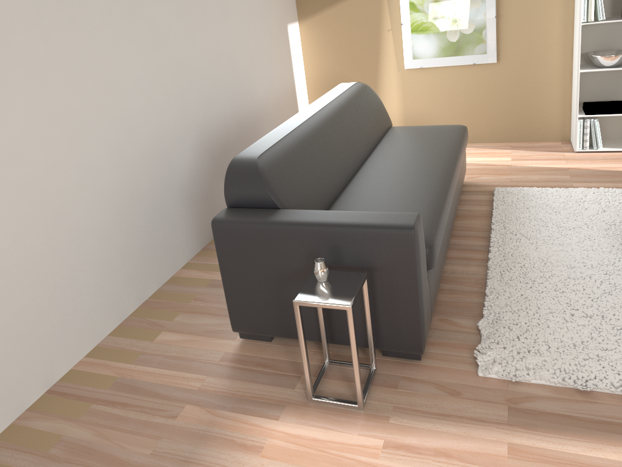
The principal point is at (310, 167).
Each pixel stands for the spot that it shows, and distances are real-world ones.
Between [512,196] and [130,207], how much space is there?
2.51 metres

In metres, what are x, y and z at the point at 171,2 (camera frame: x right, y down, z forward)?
(-0.86, -1.02, 3.29)

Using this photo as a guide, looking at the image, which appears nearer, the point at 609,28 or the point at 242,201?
the point at 242,201

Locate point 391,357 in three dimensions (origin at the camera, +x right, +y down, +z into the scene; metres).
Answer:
(0.35, 0.83, 2.33)

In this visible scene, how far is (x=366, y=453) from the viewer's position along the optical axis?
1871mm

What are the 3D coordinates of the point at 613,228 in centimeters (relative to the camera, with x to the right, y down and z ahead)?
(175, 35, 310)

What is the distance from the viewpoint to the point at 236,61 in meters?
4.06

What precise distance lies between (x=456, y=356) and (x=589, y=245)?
1210mm

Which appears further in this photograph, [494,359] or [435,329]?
[435,329]

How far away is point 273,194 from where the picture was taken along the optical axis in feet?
7.87

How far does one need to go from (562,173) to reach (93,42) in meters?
3.38

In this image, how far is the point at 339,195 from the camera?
9.55ft

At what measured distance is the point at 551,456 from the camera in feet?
5.81

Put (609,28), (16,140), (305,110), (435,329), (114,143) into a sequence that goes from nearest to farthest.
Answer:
1. (16,140)
2. (435,329)
3. (114,143)
4. (305,110)
5. (609,28)

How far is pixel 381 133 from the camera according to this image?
152 inches

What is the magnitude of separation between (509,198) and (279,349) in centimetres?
203

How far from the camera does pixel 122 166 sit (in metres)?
2.88

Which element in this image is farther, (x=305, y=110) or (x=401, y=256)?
(x=305, y=110)

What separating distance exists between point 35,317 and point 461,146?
265cm

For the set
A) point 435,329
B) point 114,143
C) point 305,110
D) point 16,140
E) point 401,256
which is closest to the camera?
point 401,256

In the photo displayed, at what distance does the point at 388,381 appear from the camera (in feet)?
7.20

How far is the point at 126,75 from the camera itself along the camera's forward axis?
9.53ft

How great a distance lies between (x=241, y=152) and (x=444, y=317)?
1.26 meters
